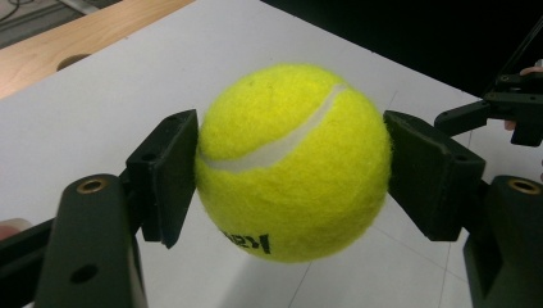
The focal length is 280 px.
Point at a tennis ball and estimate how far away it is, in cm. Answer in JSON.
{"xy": [292, 162], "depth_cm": 6.3}
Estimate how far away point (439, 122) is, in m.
0.218
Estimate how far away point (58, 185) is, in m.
0.206
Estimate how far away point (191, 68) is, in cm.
30.9
